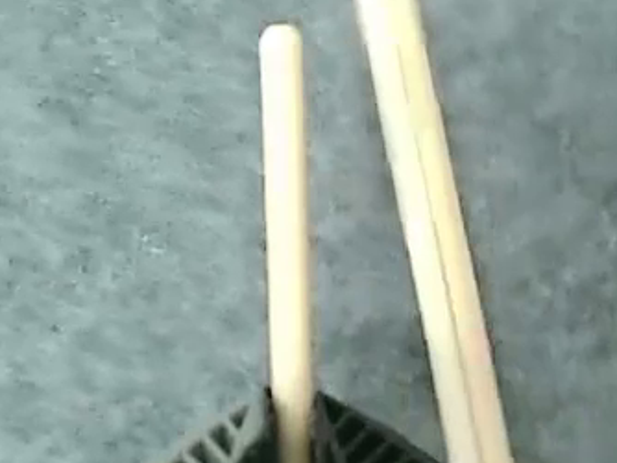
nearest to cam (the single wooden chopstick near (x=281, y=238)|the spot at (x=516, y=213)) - The single wooden chopstick near (x=281, y=238).
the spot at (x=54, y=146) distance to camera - 16 centimetres.
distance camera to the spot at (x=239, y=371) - 15 centimetres.
